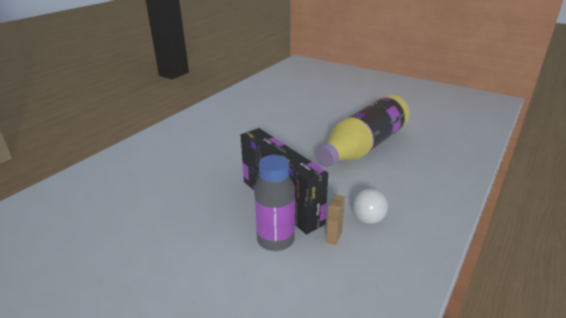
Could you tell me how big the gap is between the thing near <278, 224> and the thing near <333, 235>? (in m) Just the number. 0.036
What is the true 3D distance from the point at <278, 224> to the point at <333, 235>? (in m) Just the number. 0.065
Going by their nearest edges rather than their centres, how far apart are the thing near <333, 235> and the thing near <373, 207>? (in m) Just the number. 0.021
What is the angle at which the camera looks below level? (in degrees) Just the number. 32
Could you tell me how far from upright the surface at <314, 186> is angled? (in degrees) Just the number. 0
